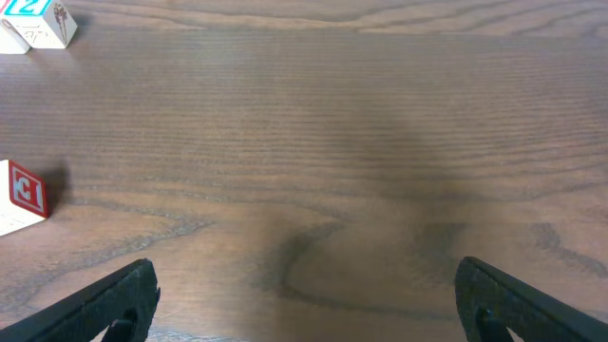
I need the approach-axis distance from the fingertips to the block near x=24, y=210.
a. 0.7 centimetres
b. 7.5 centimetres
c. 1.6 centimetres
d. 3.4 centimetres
b. 7.5 centimetres

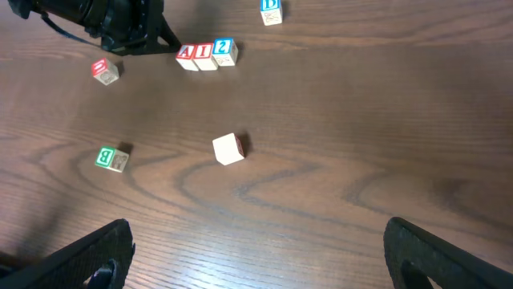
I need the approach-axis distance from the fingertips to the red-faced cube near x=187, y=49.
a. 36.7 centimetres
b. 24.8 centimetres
a. 36.7 centimetres

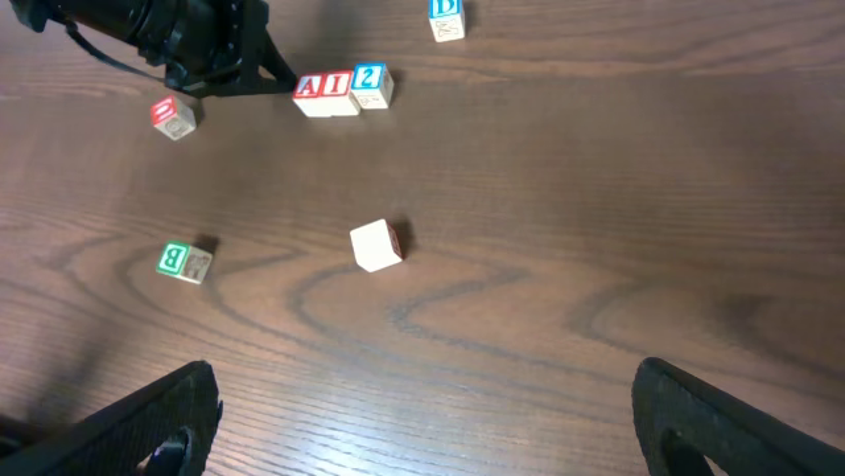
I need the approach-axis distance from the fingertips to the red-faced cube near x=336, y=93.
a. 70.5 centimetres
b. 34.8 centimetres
b. 34.8 centimetres

